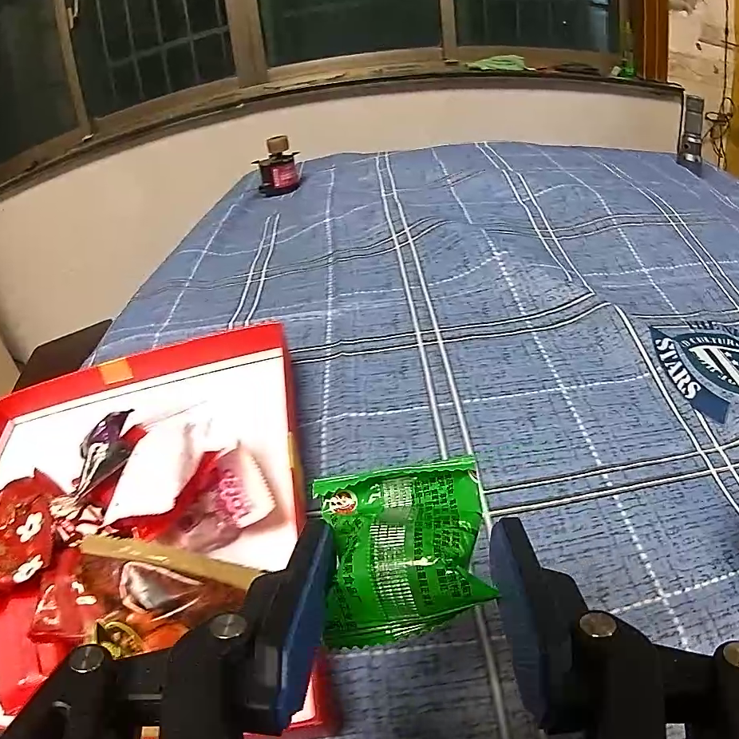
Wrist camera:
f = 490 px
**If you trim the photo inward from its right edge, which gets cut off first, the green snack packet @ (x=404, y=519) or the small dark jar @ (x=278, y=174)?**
the green snack packet

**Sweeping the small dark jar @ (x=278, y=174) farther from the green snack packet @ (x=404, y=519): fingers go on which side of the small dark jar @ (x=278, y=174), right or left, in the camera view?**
right

